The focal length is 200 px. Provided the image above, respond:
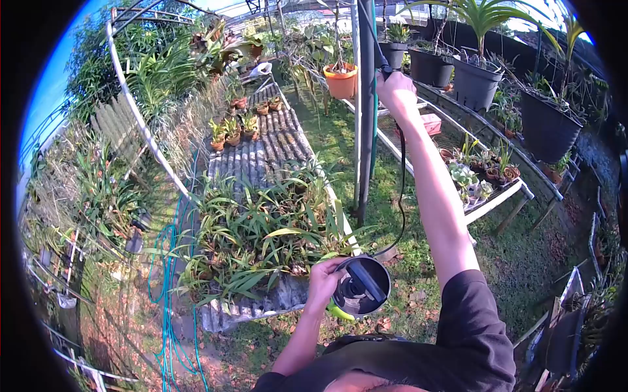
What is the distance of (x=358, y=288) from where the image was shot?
1.481 ft

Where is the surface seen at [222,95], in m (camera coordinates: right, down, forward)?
(-1.316, -1.348, 2.063)

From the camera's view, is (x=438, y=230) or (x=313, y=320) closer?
(x=438, y=230)

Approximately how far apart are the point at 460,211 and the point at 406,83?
263mm

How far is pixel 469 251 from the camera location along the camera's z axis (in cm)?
25.5

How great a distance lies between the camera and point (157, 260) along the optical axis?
5.031 feet

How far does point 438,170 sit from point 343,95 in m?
0.874

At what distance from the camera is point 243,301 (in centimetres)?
86.7

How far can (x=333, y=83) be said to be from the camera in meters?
0.907

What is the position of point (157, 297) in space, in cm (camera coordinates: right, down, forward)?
(-160.6, 93.1, 124.2)

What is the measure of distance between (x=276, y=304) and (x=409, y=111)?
3.060ft

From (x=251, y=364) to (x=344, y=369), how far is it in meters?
1.357

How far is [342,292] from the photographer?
1.507 ft

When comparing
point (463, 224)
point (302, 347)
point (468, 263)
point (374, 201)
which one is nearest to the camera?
point (468, 263)

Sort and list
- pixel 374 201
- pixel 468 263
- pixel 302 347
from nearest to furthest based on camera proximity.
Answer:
pixel 468 263 → pixel 302 347 → pixel 374 201

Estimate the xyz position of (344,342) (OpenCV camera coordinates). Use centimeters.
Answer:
(5.0, 38.0, 44.3)

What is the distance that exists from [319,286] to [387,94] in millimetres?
410

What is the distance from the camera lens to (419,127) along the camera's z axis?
0.313 meters

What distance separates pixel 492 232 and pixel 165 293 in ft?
10.392

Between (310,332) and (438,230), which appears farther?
(310,332)

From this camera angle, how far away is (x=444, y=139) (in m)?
2.422

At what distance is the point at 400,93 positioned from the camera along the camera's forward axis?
1.044ft

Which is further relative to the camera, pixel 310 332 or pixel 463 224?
pixel 310 332
